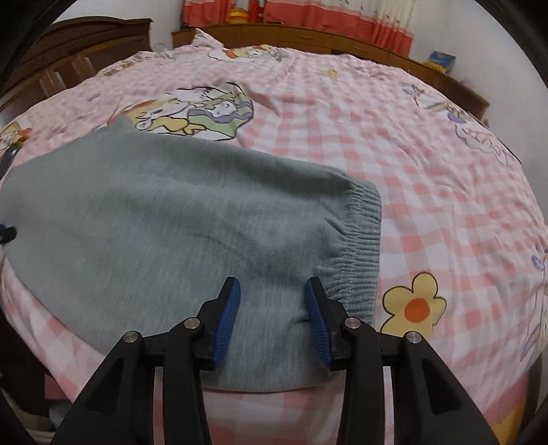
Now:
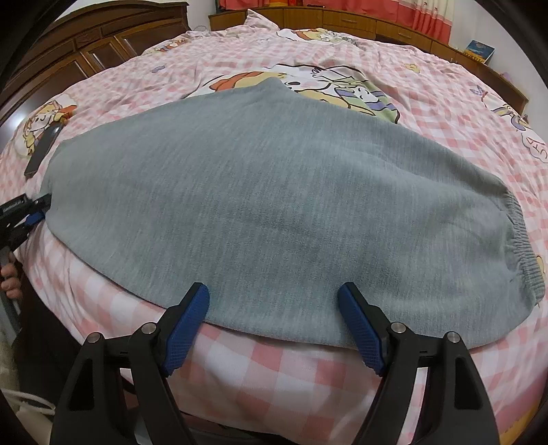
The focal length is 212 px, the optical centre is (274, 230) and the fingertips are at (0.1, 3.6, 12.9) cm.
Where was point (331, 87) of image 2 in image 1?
[186, 109]
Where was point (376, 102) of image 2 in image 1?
[229, 115]
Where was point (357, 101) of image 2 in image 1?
[201, 118]
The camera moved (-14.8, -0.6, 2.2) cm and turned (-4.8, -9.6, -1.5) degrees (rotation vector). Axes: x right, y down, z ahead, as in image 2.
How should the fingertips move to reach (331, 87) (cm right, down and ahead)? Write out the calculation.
In image 1: (186, 109)
Lens distortion: too large to triangulate
Estimated depth: about 22.0 cm
Right of the camera: about 7.3 cm
Down from the camera: about -18.4 cm
From the fingertips = (right, down, depth) - fingertips = (7.3, -18.4, 22.0) - (0.1, 3.6, 12.9) = (7.2, -22.0, 9.1) cm
Between the fingers? no
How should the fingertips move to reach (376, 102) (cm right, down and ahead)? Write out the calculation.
In image 1: (229, 115)
Lens distortion: too large to triangulate
Estimated depth: about 21.5 cm
Right of the camera: about 13.4 cm
Down from the camera: about -16.6 cm
From the fingertips = (right, down, depth) - fingertips = (13.4, -16.6, 21.5) - (0.1, 3.6, 12.9) = (13.3, -20.2, 8.6) cm
Between the fingers? no
